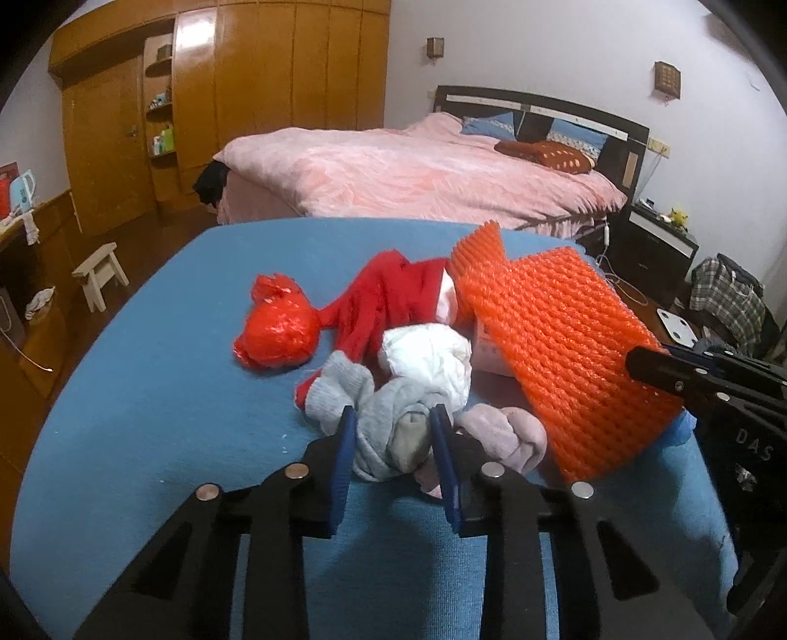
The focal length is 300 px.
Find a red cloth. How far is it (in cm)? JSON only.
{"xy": [394, 292], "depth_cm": 17.6}
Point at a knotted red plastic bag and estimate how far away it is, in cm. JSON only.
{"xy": [280, 334], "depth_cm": 16.9}
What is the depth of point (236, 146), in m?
1.064
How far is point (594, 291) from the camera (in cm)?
15.8
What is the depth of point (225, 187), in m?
1.202
